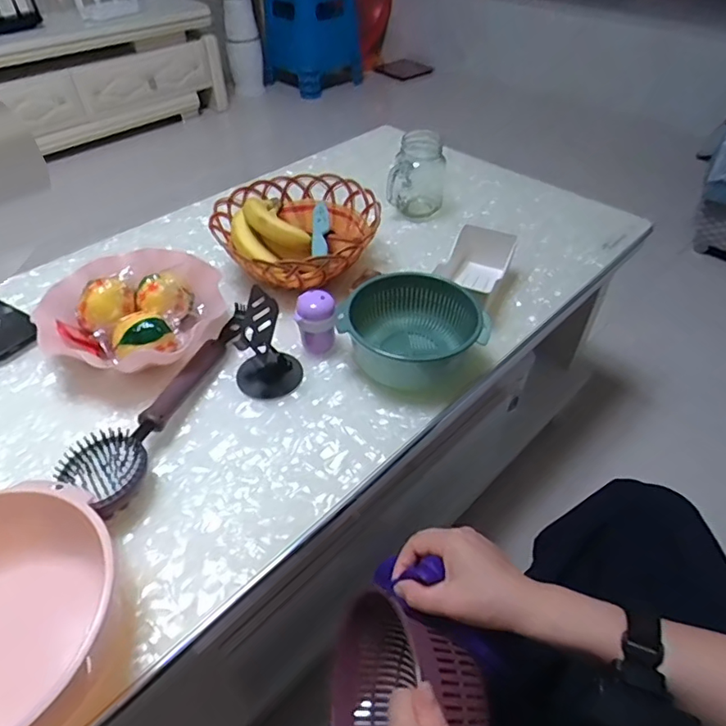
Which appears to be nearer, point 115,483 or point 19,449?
point 115,483

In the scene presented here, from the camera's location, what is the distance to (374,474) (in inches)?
22.61

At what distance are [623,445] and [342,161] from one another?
1.042 meters

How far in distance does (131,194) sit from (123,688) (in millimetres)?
2316

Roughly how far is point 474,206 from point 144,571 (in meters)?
0.781

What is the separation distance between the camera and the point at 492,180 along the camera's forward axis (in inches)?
40.67

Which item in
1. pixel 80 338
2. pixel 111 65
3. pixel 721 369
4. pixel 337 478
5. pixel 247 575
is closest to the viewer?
pixel 247 575

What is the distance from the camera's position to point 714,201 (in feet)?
4.193

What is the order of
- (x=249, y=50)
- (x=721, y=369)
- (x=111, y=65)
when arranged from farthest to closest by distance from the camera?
1. (x=249, y=50)
2. (x=111, y=65)
3. (x=721, y=369)

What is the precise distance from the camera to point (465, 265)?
822 mm

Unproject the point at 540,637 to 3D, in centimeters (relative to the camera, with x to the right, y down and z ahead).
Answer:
(13.8, 21.3, 40.8)

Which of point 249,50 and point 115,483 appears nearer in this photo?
point 115,483

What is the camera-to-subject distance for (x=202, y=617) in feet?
1.521

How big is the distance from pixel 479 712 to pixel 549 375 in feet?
3.316

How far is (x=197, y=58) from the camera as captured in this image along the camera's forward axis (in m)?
2.284

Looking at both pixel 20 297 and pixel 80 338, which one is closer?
pixel 80 338

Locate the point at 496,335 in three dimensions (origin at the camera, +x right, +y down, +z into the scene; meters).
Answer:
(0.183, -0.038, 0.723)

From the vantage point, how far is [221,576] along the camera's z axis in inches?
19.21

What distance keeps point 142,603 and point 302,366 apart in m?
0.325

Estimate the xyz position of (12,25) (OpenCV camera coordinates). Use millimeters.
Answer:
(-1302, -1254, 1956)

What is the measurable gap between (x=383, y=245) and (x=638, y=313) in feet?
2.436

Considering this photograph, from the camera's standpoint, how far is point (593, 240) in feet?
2.781

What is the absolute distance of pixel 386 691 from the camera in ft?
1.792
